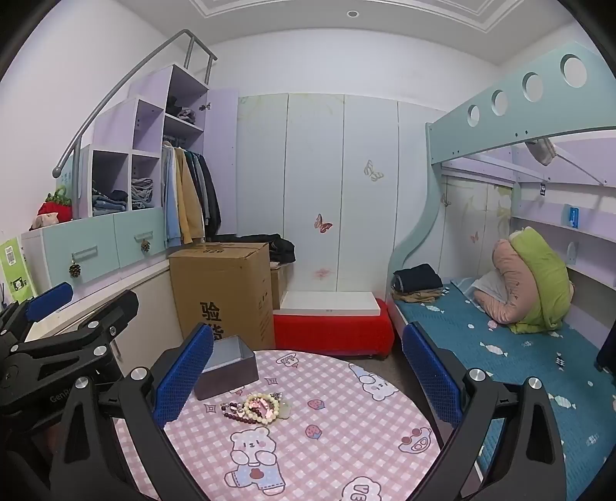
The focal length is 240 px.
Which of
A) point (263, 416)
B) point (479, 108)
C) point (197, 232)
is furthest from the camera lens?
point (197, 232)

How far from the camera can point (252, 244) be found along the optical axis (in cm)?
122.4

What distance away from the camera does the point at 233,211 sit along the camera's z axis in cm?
160.0

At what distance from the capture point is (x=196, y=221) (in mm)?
1234

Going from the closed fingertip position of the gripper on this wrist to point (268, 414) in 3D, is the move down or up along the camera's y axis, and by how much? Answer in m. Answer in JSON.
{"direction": "down", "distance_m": 0.236}

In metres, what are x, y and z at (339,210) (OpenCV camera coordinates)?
(0.211, -0.333, 1.615)

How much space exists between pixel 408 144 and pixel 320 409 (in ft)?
5.540

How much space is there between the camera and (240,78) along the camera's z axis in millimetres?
1395

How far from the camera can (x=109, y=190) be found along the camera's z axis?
0.828 meters

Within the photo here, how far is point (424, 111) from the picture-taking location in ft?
4.535

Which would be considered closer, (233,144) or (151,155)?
(151,155)

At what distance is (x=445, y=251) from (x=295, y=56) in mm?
1904

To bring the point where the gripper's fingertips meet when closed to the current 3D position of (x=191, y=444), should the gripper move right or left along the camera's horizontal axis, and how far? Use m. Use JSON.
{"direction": "left", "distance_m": 0.193}

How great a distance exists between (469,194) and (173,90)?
7.655 feet

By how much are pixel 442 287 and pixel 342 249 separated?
755 mm

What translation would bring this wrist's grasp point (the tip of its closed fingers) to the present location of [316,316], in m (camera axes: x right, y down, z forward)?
(0.046, 0.324, 1.331)

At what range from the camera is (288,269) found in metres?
1.739

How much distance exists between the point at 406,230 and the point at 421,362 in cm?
167.8

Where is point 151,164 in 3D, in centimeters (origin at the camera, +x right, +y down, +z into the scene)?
(-86.8, -51.6, 102.7)

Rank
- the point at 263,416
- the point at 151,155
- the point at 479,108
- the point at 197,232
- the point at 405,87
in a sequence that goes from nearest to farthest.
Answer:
the point at 263,416 < the point at 479,108 < the point at 151,155 < the point at 197,232 < the point at 405,87

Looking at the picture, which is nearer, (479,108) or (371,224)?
(479,108)

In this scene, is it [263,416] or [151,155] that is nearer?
[263,416]

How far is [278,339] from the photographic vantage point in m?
1.463

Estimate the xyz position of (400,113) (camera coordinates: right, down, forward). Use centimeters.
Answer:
(66.2, -105.5, 140.6)

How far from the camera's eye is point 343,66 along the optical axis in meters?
1.346

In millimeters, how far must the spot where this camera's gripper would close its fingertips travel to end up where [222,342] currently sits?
429

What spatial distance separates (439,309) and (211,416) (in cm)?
137.4
